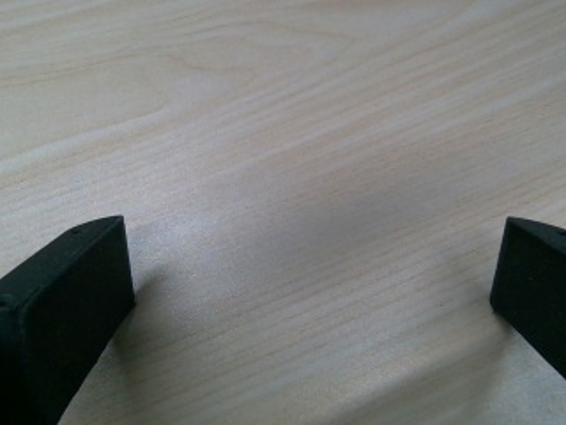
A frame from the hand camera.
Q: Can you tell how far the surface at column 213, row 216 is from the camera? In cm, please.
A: 13.3 centimeters.
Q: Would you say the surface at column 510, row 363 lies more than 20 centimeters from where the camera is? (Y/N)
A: N.
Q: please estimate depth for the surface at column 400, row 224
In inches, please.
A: 5.3 inches.
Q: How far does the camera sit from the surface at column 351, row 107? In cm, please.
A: 16.0 centimeters.
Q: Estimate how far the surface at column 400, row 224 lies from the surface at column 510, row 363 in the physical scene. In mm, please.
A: 52 millimeters.
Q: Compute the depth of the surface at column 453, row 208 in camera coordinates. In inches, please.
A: 5.4 inches.
